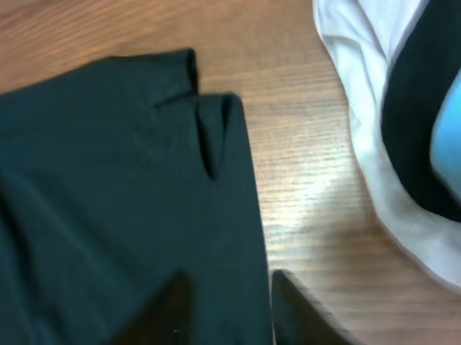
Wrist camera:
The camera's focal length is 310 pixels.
If the camera panned right, would the cloth near (447, 243)'s distance from the centre of the view grow?
Answer: No.
If a printed copy of the photo were rotated by 180 degrees once, where would the black garment near (440, 42) be, left or right?
Answer: Left.
Suppose the cloth near (447, 243) moved straight down the image without any sideways drift. Would it end up in the left half of the frame?
Answer: No.
